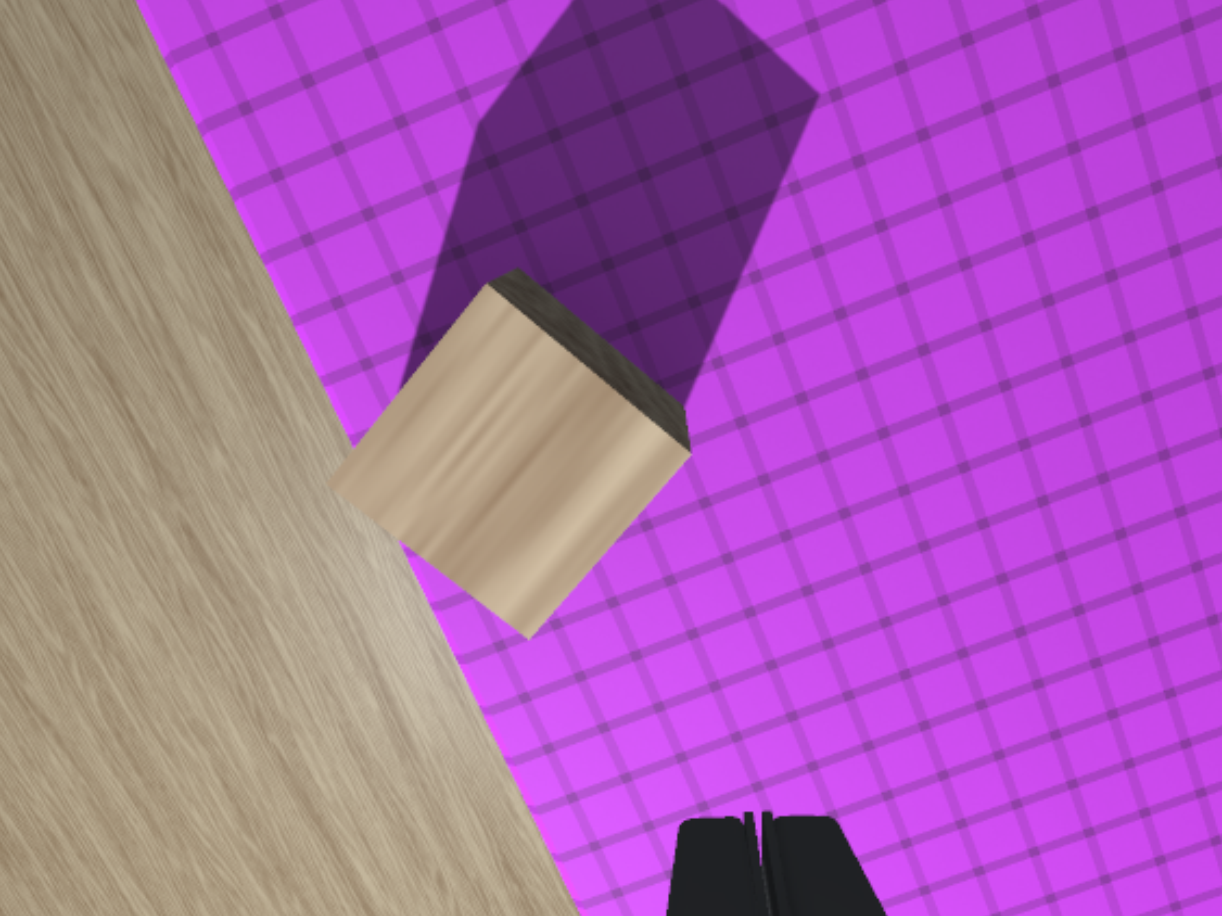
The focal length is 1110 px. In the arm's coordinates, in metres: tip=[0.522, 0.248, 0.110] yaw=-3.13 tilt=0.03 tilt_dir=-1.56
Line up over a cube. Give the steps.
Cube: pixel (517, 452)
Where the gripper would land: (717, 592)
Error right in the image ≈ -0.029 m
Error up in the image ≈ 0.033 m
Image right, in the arm's axes = (cos(yaw), sin(yaw)) = (cos(-3.13), sin(-3.13)) = (-1.000, -0.012)
Image up, in the arm's axes = (-sin(yaw), cos(yaw)) = (0.012, -1.000)
Move = error right × image right + error up × image up = -0.029 × (-1.000, -0.012) + 0.033 × (0.012, -1.000) = (0.029, -0.033) m
New position = tip + move = (0.522, 0.248) + (0.029, -0.033) = (0.551, 0.215) m
Length of the move = √(0.029² + (-0.033)²) = 0.044 m
Lined up to begin with (within 0.02 m)? 0.044 ≥ 0.02, so no
